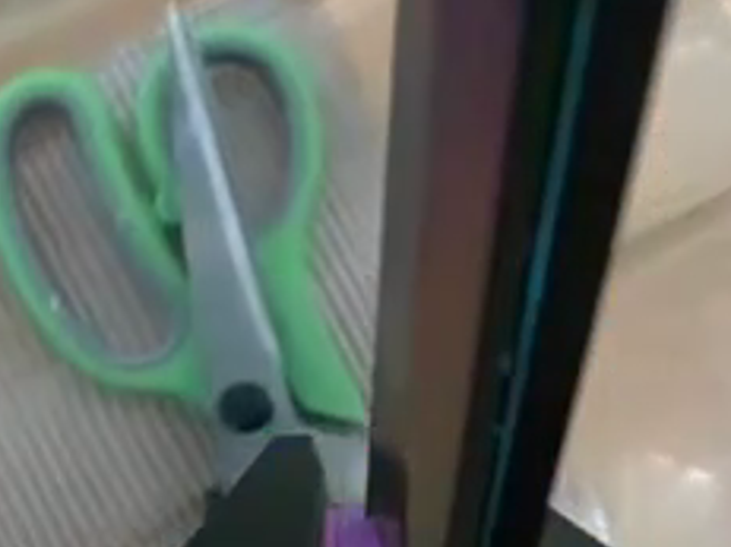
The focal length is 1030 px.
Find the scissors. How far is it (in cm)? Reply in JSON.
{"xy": [251, 362], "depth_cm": 20.9}
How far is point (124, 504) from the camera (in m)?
0.22
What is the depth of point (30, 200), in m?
0.22
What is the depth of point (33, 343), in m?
0.22
